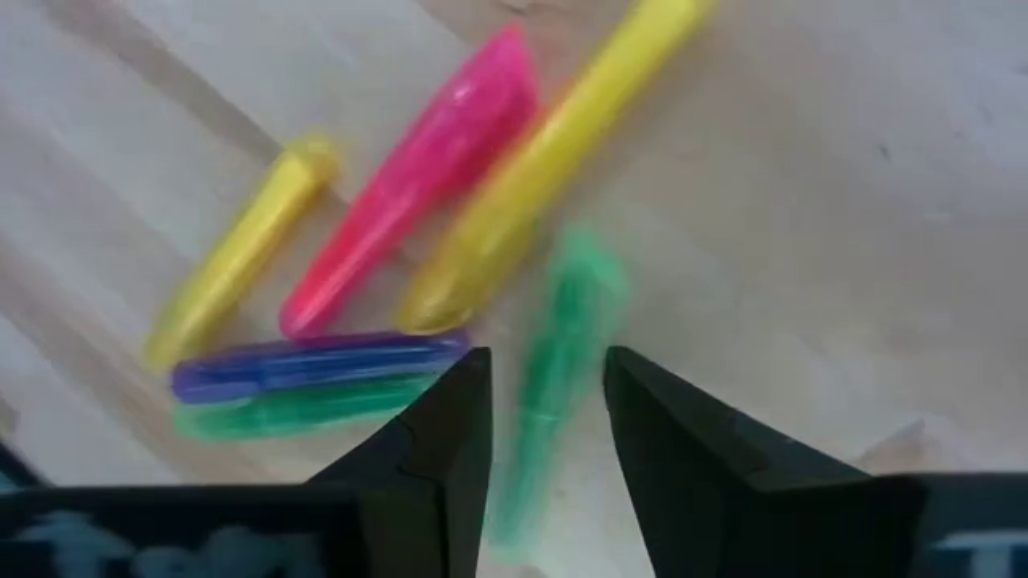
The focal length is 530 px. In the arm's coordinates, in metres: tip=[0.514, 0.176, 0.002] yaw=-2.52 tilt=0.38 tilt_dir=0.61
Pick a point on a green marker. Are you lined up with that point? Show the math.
Green marker: at (554, 362)
Spot straight below the gripper: (565, 369)
Offset right in the picture ≈ -0.003 m
Offset up in the picture ≈ 0.001 m
Picture right, in the arm's axes = (cos(yaw), sin(yaw)) = (cos(-2.52), sin(-2.52)) = (-0.813, -0.582)
Picture up, in the arm's axes = (-sin(yaw), cos(yaw)) = (0.582, -0.813)
Move = offset right × picture right + offset up × picture up = -0.003 × (-0.813, -0.582) + 0.001 × (0.582, -0.813) = (0.003, 0.001) m
Target = tip + move = (0.514, 0.176) + (0.003, 0.001) = (0.517, 0.177) m
Distance to move = √(0.003² + 0.001²) = 0.003 m
Lined up (within 0.02 m)? 0.003 < 0.02, so yes
